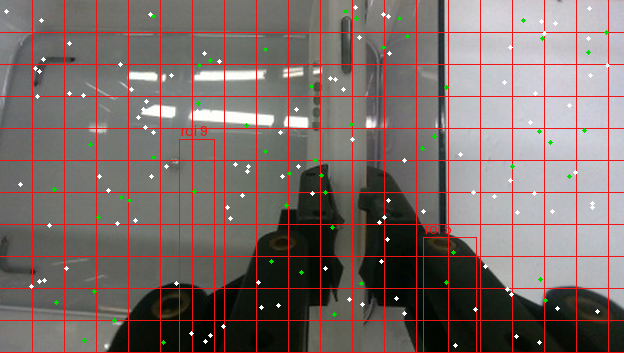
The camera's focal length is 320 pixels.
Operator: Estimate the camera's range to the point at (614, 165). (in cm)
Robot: Its depth is about 16.9 cm.
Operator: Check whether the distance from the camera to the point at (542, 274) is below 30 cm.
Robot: Yes.
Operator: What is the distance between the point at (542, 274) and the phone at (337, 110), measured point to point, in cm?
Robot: My estimate is 14.8 cm.
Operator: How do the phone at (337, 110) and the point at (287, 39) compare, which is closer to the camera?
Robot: The nearer one is the phone at (337, 110).
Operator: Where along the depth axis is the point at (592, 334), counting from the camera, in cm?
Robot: Looks like 5.0 cm.
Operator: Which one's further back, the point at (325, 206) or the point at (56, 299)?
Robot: The point at (56, 299) is further.
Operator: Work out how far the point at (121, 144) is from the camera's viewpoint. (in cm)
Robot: It's roughly 18.5 cm from the lens.
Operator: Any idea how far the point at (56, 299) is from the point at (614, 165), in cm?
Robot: Somewhere around 30.9 cm.
